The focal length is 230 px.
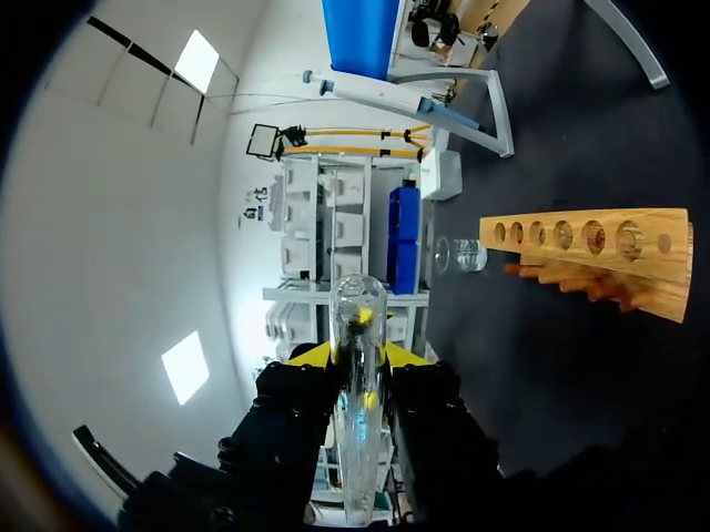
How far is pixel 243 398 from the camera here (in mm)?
2705

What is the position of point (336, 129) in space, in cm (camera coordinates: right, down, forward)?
(-24.4, -136.7, 219.6)

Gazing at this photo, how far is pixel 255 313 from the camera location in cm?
249.2

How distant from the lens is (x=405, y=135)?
5.827 ft

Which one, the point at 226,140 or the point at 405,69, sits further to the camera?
the point at 226,140

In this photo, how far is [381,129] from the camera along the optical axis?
2.19 metres

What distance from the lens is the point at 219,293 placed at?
242.1 cm

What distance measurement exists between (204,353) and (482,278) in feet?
8.98

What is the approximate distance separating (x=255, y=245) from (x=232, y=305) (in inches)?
32.24

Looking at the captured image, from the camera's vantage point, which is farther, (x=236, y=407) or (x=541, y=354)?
(x=236, y=407)

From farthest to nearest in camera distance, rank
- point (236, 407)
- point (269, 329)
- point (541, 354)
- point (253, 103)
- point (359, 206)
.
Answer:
point (236, 407), point (253, 103), point (269, 329), point (359, 206), point (541, 354)

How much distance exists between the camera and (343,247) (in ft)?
6.22

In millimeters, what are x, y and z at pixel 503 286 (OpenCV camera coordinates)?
(228, 44, 322)

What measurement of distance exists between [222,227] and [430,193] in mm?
2553

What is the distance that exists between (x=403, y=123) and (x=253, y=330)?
2923 mm

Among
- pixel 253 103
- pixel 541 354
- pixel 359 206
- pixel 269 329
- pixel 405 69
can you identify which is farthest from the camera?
pixel 253 103

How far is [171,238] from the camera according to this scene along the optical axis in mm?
1584

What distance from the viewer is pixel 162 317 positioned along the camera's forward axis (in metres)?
1.44

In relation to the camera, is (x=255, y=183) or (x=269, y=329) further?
(x=255, y=183)

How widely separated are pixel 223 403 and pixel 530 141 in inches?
136.24

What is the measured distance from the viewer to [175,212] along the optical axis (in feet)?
5.29

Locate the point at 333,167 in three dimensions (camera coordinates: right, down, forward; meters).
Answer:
(-0.256, -0.878, 2.138)

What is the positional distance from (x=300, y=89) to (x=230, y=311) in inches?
110.22
